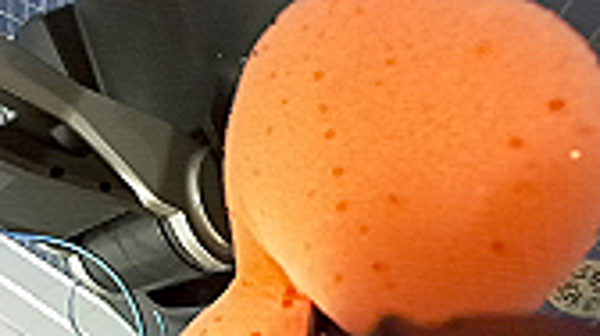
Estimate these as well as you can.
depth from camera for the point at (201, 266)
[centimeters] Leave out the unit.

26.2

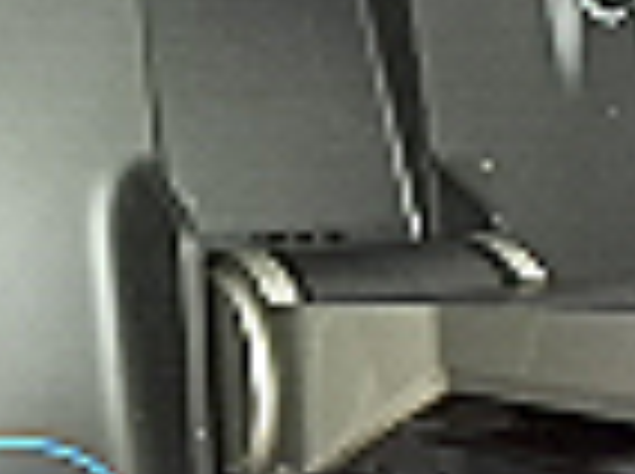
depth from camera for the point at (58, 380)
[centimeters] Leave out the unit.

39.0

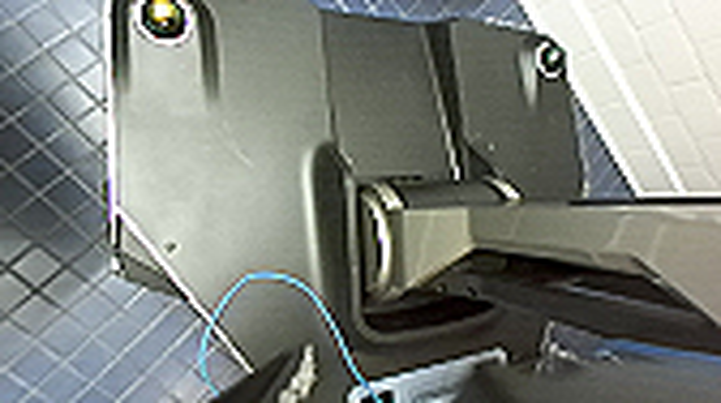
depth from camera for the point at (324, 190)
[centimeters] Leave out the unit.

41.5

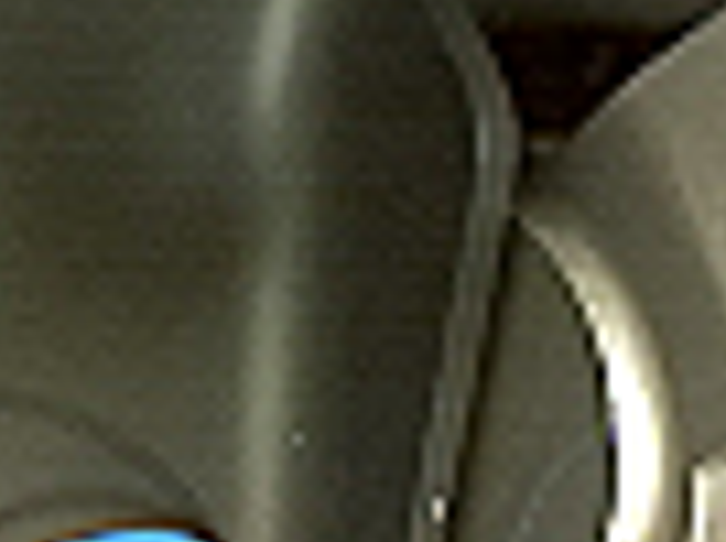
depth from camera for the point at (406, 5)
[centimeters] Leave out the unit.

20.9

